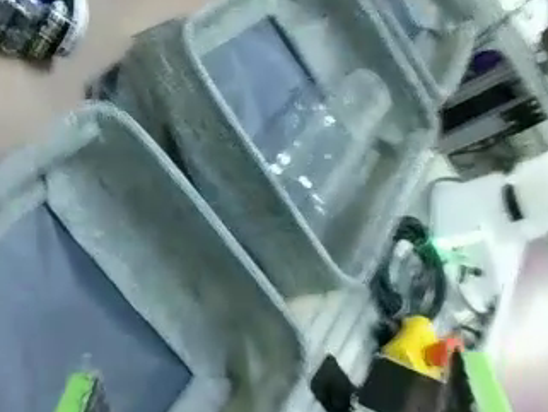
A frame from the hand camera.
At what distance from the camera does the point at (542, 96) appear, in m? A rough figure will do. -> Looks like 1.87 metres.
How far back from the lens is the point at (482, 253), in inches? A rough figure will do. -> The camera is 37 inches from the point at (482, 253).
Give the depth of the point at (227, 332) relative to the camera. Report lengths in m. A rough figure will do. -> Around 0.43 metres.
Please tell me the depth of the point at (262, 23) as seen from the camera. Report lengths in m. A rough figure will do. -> Around 0.60 metres.
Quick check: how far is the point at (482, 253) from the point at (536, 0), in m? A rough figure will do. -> Around 1.24 metres, point to point.
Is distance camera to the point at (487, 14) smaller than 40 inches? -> Nope.
